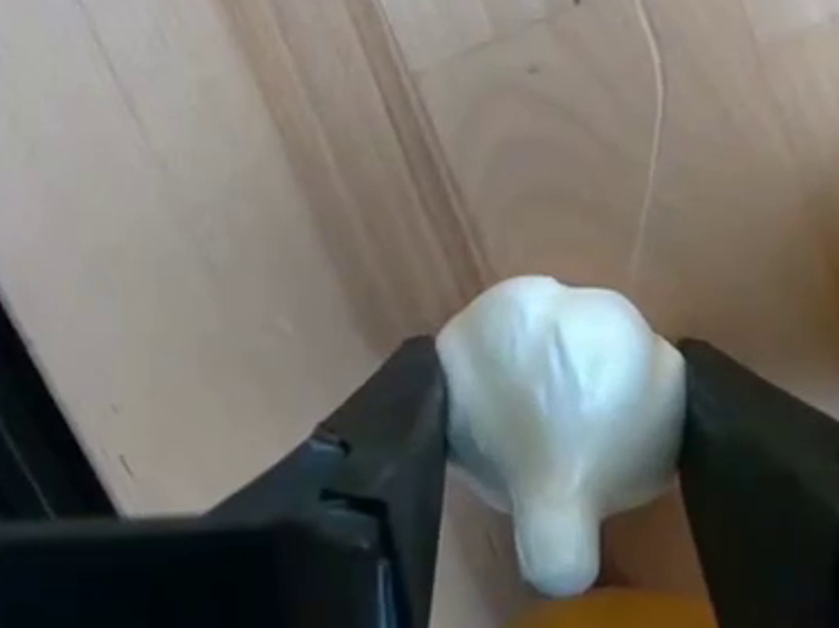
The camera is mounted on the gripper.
Suppose the white bulb gets nudged to the right in the picture; would it end up more centred? Return JSON.
=> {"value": "no"}
If you read the photo like a line of English text, does the white bulb come before or after the middle? Return JSON.
=> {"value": "after"}
